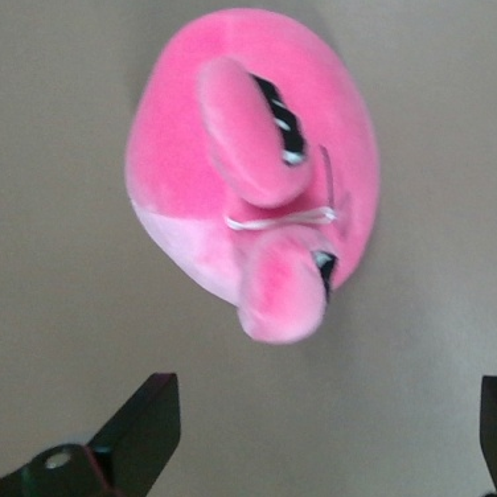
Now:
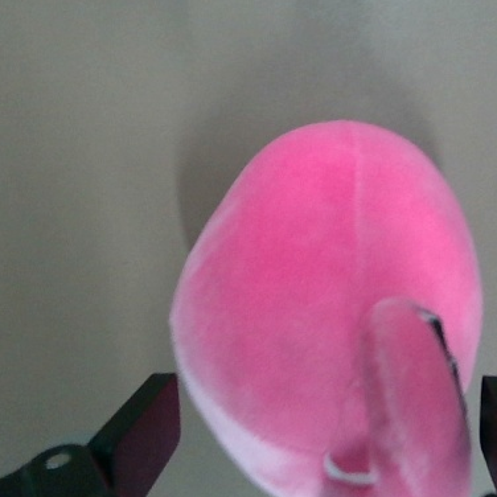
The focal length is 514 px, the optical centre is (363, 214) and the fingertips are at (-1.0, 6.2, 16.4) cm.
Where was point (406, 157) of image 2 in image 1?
[270, 16]
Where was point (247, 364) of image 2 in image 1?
[161, 169]
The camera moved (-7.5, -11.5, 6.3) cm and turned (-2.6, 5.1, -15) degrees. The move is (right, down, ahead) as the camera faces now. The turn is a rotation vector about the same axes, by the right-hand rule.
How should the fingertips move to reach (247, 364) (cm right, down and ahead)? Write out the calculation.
Same point in image 1: (161, 169)
Lens distortion: small
With the camera's turn undone = (161, 169) rotated by (2.6, -5.1, 15) degrees = (128, 84)
Shift in y = 84 - 364 = -280 px
Pixels from centre = 84 - 214 = -130 px
Depth = (focal length · move down - pixels from centre · move ahead) / shift = (514 · (-11.5) - (-130) · 6.3) / (-280) = (-5911 - (-819)) / (-280) = -5092 / (-280) = 18.2 cm
Right of the camera = (x - centre x) · depth / focal length = (247 - 363) · 18.2 / 514 = -4.1 cm
Down from the camera = (y - centre y) · depth / focal length = (364 - 214) · 18.2 / 514 = 5.3 cm
Offset = (right, down, depth) - fingertips = (-4.1, 5.3, 18.2) - (-1.0, 6.2, 16.4) = (-3.1, -0.9, 1.8) cm
Between the fingers? no
